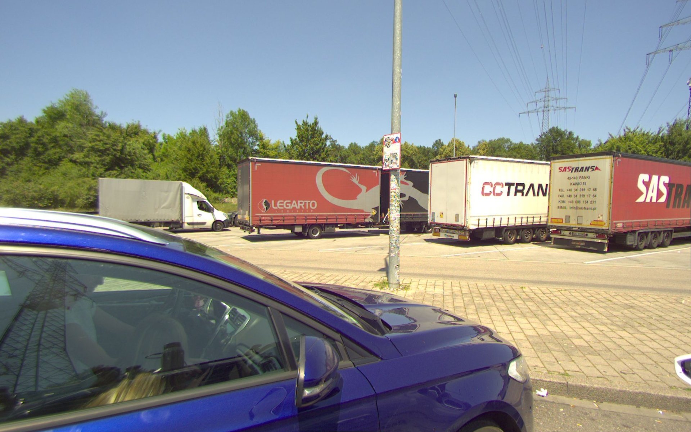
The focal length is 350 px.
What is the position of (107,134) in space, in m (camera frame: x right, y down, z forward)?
(-25.49, -8.61, 37.55)

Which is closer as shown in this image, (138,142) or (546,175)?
(546,175)

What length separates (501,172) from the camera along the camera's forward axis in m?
16.9

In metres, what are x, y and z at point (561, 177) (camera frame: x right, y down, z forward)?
(9.52, -1.75, 15.81)

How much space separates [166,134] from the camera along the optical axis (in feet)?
146

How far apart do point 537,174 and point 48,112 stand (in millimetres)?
53258

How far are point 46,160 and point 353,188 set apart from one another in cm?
3831

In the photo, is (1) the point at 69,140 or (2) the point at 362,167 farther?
(1) the point at 69,140

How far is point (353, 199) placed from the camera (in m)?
20.3

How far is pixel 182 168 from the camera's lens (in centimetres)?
3864

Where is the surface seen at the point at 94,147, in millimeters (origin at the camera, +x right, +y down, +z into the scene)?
(-26431, -7089, 36847)

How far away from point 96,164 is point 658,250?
43.8m

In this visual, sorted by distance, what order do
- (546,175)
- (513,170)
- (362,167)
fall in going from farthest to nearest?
1. (362,167)
2. (513,170)
3. (546,175)

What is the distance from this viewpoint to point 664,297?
598cm

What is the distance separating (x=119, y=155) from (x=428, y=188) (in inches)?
1316

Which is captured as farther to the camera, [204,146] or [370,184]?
[204,146]

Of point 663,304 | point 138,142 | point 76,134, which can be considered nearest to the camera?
point 663,304

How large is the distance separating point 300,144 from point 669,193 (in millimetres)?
34531

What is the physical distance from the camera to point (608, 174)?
14.1 m

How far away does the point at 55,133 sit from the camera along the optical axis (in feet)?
140

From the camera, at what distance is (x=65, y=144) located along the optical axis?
4234 cm

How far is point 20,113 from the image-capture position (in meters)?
39.4

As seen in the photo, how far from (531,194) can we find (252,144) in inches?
1245
